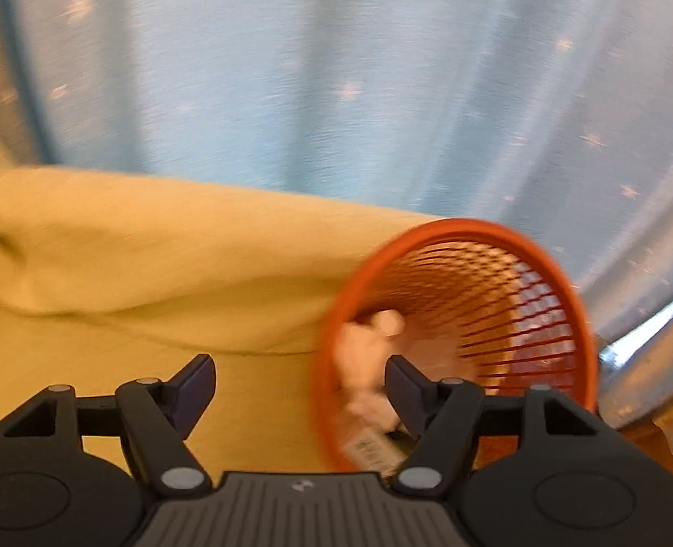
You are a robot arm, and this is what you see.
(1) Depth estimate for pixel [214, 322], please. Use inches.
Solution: 14.7
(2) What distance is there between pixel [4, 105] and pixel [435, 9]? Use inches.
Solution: 17.1
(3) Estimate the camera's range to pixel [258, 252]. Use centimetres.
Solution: 30.7
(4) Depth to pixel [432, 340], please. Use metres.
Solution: 0.385
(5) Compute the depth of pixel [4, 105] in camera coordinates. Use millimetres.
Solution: 301
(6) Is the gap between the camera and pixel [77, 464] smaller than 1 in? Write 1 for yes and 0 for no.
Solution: 0
